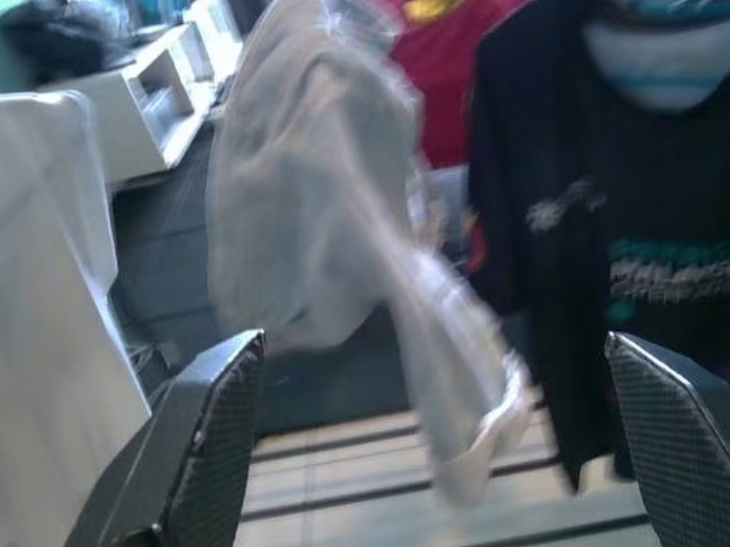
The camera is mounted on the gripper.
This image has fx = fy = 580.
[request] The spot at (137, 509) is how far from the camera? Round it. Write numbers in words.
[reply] Seven centimetres
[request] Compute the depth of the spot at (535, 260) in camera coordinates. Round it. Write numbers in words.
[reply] Fifty-eight centimetres
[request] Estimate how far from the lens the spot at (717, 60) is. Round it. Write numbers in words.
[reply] Forty-four centimetres
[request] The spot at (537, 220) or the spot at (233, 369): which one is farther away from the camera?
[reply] The spot at (537, 220)
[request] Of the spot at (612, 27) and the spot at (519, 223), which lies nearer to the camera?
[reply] The spot at (612, 27)
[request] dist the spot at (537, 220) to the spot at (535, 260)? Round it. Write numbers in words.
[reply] Five centimetres
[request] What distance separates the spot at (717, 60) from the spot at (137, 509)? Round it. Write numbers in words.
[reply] Fifty-two centimetres
